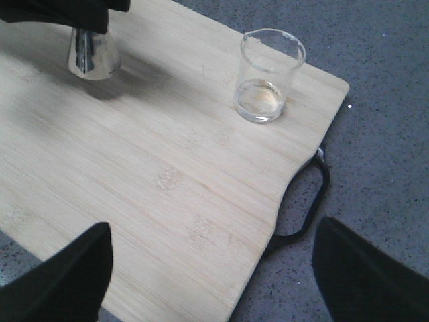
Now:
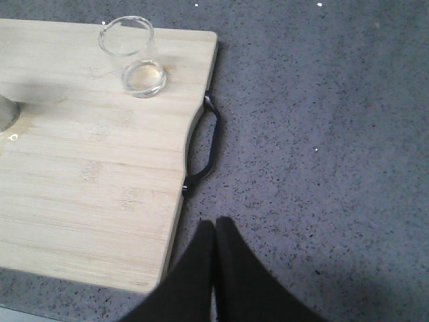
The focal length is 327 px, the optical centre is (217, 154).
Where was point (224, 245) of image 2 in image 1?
on the gripper
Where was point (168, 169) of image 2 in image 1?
[256, 216]
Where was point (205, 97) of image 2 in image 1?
[318, 149]
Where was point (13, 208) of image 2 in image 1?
[68, 184]
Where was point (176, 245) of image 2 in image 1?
[233, 314]
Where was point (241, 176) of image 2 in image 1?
hidden
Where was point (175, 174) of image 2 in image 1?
[263, 226]
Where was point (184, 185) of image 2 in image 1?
[268, 245]
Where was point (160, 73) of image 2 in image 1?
[278, 103]
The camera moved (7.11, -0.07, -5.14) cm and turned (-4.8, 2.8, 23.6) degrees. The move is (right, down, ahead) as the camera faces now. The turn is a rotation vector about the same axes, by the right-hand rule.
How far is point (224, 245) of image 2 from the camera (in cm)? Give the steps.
Same point in image 1: it moves with the camera, so can't triangulate
Depth ≈ 9.4 cm
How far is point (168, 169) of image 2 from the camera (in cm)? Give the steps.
Same point in image 1: (256, 216)
Lens distortion: small
Without the rotation = (256, 216) rotated by (4.8, -2.8, -23.6) degrees = (256, 171)
Parallax in x = 256 - 168 = 88 px
Pixels from centre = 256 - 217 = 39 px
Depth = (focal length × move right - pixels from centre × move ahead) / parallax = (327 × 7.11 - 39 × (-5.14)) / 88 = (2324.97 - (-200.46)) / 88 = 2525.43 / 88 = 28.7 cm
